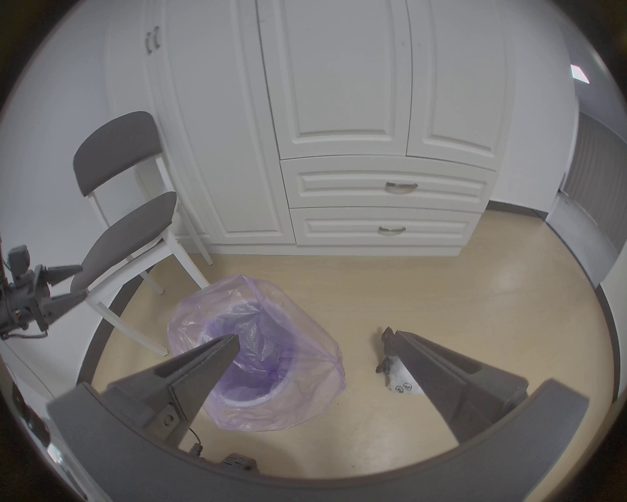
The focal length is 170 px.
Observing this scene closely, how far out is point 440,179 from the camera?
18.35 inches

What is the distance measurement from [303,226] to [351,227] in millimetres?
193

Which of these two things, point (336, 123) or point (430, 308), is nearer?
point (336, 123)

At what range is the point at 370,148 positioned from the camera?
0.448m

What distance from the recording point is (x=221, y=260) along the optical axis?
2.766ft

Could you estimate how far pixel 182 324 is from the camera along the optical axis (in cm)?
28.3

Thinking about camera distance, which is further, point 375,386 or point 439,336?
point 439,336

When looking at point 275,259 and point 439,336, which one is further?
point 275,259

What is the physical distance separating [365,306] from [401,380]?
279 millimetres

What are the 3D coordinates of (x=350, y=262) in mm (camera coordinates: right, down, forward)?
(164, 50, 753)

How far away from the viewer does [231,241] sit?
0.790 m

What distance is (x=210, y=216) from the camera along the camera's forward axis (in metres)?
0.690

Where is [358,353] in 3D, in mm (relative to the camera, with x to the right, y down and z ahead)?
(137, 316, 468)

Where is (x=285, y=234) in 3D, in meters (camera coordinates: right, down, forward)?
(-0.121, -0.072, 0.722)

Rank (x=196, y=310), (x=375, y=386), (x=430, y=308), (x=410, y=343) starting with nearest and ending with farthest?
(x=410, y=343), (x=196, y=310), (x=375, y=386), (x=430, y=308)

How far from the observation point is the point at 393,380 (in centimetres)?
36.0

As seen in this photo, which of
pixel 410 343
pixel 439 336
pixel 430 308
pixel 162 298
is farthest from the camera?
pixel 162 298

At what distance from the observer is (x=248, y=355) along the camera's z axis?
1.064 ft

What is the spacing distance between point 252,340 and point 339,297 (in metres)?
0.375

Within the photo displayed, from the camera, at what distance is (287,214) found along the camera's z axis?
25.50 inches

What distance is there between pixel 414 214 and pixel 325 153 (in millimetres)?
393

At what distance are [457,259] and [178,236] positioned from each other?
1497mm

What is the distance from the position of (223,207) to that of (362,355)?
75.7cm
